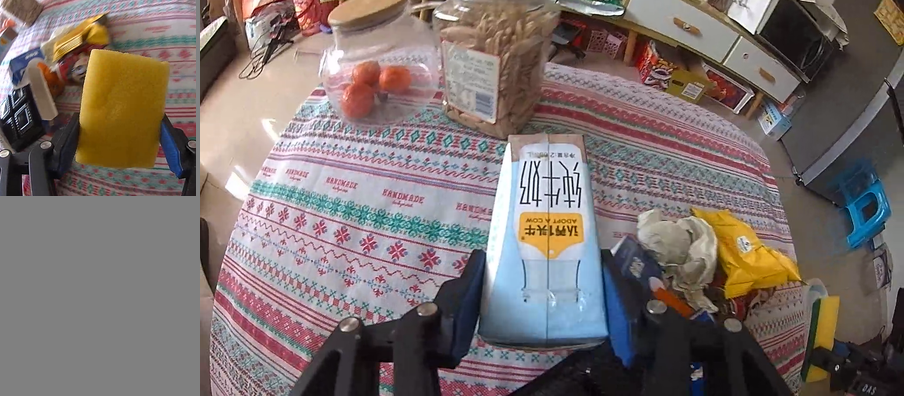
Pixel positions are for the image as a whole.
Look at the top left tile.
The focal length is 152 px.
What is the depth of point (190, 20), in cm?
20.9
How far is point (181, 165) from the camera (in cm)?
6.1
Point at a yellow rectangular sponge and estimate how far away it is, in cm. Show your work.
Position in the image: (123, 112)
Opposite edges: (80, 105), (163, 115)
Apparent size = √((163 − 80)² + (115 − 105)²) = 84 px
True size ≈ 5.8 cm
Distance from the camera = focal length × true size ÷ apparent size = 152 × 5.8 ÷ 84 = 10.5 cm
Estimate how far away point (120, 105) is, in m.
0.10
